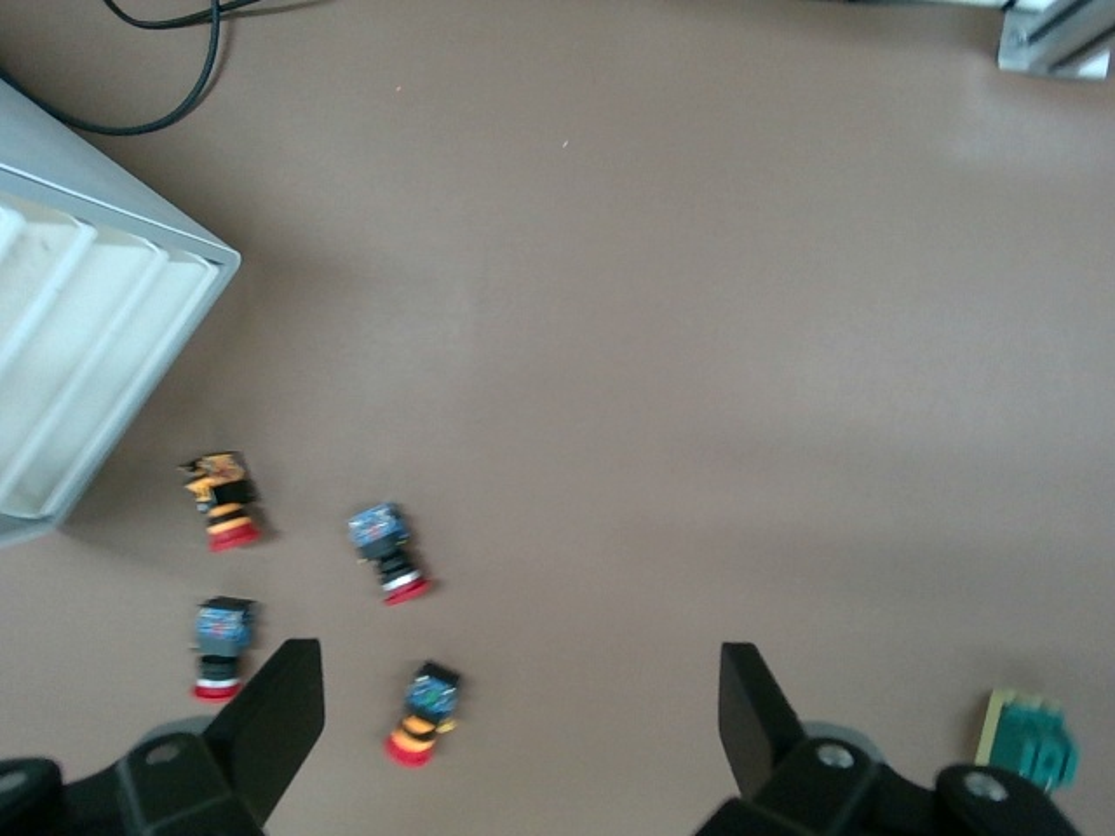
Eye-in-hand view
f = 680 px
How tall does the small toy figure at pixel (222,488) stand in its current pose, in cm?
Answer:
3 cm
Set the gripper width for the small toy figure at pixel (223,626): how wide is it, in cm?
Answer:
3 cm
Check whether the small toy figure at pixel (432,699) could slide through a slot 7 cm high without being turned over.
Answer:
yes
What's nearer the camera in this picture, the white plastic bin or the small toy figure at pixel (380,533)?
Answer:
the white plastic bin
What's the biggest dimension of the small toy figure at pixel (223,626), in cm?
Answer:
8 cm
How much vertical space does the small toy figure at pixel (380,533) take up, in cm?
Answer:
3 cm
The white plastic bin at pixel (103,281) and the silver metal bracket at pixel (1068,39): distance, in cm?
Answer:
68 cm
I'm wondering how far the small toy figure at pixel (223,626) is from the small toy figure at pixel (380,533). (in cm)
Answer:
15 cm
